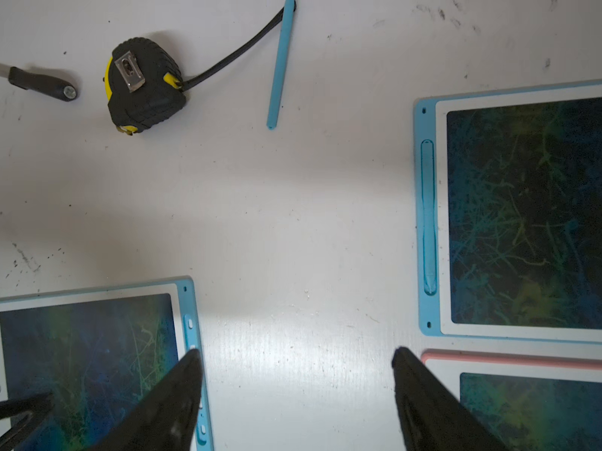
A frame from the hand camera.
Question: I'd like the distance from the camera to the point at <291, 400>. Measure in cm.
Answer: ~24.5 cm

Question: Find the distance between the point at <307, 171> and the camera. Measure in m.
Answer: ~0.244 m

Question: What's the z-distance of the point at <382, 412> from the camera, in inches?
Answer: ~9.2 in

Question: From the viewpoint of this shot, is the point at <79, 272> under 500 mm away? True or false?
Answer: True

